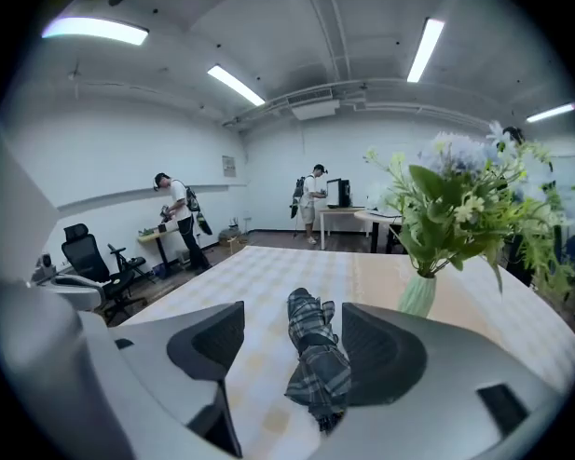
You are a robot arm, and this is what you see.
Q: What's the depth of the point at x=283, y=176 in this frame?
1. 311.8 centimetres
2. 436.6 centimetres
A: 2
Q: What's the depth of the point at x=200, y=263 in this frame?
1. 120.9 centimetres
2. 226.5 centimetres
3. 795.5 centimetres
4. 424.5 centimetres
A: 2
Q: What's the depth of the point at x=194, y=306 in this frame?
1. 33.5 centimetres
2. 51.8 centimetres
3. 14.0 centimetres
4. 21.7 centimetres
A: 1
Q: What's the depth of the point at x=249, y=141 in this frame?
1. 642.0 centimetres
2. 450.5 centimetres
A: 2
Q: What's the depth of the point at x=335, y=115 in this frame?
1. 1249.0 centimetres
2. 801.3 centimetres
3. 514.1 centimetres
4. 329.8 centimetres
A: 4
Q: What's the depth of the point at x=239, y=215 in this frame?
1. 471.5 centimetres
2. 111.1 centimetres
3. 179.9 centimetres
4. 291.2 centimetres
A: 1
